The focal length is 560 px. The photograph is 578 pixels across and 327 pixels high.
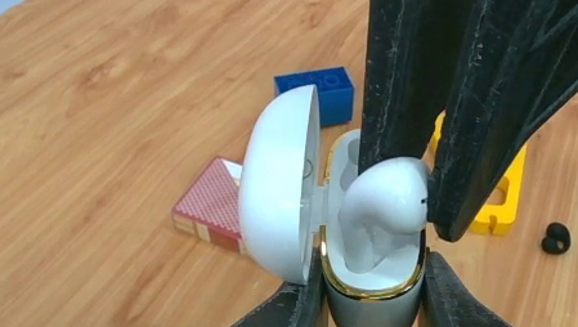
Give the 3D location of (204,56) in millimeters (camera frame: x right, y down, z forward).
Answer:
(-82, -107, 589)

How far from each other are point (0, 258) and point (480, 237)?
35.3cm

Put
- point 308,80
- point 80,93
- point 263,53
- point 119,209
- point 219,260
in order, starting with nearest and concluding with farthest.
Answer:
1. point 219,260
2. point 119,209
3. point 308,80
4. point 80,93
5. point 263,53

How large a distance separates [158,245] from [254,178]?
33.5 cm

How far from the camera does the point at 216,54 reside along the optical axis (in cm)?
59.1

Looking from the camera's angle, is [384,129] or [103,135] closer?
[384,129]

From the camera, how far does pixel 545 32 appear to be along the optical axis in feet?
0.303

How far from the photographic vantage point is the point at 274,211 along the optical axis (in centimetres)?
10.8

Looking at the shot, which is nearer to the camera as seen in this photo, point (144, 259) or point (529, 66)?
point (529, 66)

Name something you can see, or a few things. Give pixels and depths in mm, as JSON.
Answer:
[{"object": "case", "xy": [278, 184], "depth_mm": 110}, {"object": "bench", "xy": [18, 88], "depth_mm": 560}]

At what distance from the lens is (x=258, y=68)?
1.886ft

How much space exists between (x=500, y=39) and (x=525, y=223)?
1.265ft

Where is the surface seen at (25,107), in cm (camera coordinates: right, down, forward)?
(-23.0, -4.8, 54.0)

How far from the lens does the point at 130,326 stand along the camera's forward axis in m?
0.385

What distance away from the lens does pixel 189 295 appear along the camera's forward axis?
39.9 centimetres

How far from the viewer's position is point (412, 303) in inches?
4.44

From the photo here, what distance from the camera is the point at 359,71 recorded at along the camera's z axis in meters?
0.569

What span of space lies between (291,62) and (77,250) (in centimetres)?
27.3
